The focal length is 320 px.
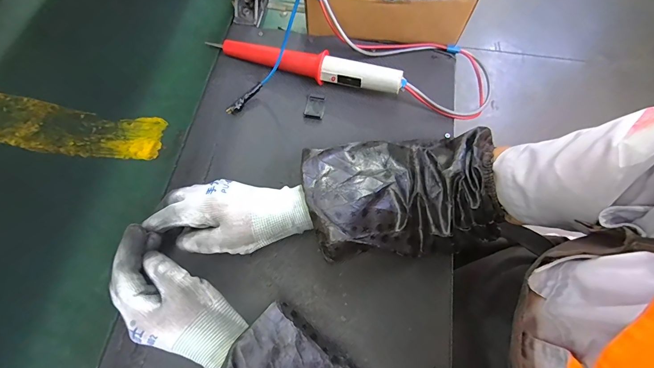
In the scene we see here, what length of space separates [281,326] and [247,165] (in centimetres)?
19.6

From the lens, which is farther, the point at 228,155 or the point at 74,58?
the point at 74,58

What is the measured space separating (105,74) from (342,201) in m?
0.408

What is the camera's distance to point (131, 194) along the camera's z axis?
387 mm

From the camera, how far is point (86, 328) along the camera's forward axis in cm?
32.6

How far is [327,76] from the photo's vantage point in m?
0.423

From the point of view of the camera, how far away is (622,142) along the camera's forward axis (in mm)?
220

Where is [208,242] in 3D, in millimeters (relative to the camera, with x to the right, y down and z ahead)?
(-115, 56, 309)

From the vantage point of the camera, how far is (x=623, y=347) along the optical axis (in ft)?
0.550

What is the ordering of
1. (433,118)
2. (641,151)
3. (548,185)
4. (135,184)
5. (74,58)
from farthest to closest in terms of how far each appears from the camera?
(74,58), (433,118), (135,184), (548,185), (641,151)

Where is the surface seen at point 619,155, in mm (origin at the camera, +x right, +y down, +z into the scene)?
(198, -19, 218)

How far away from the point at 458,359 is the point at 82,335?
0.405 metres

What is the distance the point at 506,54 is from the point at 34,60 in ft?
5.212

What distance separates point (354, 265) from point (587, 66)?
1.632 meters

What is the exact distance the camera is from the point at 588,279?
0.671 feet

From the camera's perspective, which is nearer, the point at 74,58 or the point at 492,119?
the point at 74,58

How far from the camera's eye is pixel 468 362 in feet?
1.185

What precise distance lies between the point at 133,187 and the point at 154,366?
0.203m

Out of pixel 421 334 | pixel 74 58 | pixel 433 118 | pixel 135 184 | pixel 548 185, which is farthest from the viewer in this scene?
pixel 74 58

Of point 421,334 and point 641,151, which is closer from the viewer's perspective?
point 641,151

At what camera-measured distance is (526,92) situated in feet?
4.565

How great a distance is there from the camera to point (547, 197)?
0.267 meters

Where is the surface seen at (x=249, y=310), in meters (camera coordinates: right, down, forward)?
(-0.079, 0.130, 0.328)
